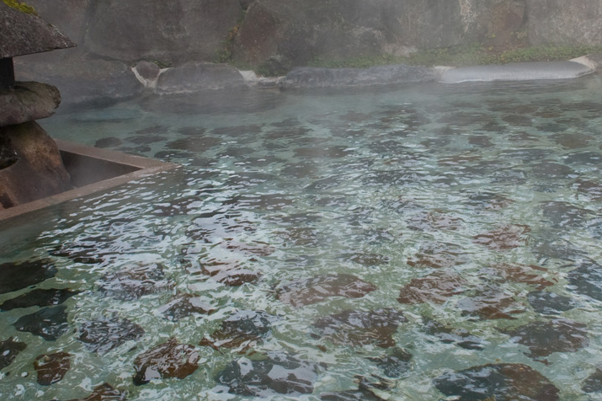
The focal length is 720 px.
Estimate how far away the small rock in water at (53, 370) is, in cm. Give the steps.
Opposite edges: (34, 365), (71, 365)
True size ~ 16.6 cm
Apparent size = 71 - 34 = 37 px
Depth = focal length * true size / apparent size = 720 * 16.6 / 37 = 323.0 cm
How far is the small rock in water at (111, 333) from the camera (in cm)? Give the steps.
Opposite edges: (86, 346), (136, 324)
True size ~ 26.7 cm
Apparent size = sqrt((136 - 86)**2 + (346 - 324)**2) = 55 px
Depth = focal length * true size / apparent size = 720 * 26.7 / 55 = 349.5 cm
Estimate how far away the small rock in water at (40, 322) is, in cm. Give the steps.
Opposite edges: (14, 326), (67, 314)
True size ~ 27.4 cm
Apparent size = sqrt((67 - 14)**2 + (326 - 314)**2) = 54 px
Depth = focal length * true size / apparent size = 720 * 27.4 / 54 = 365.3 cm
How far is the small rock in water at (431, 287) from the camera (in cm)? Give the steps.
Opposite edges: (401, 288), (464, 286)
True size ~ 33.6 cm
Apparent size = sqrt((464 - 401)**2 + (288 - 286)**2) = 63 px
Depth = focal length * true size / apparent size = 720 * 33.6 / 63 = 384.0 cm
